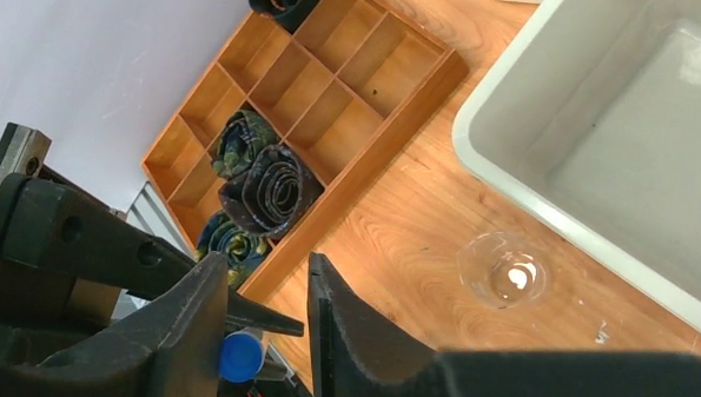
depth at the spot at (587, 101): 43.2 cm
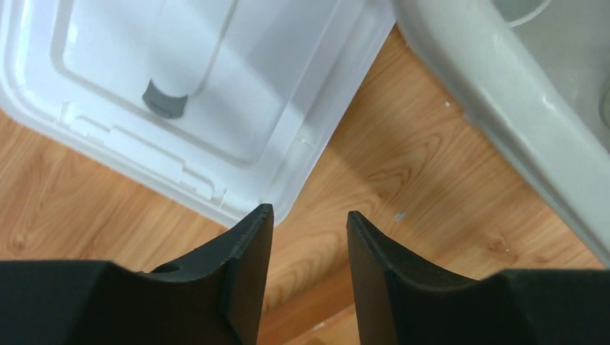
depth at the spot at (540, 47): 18.0 cm
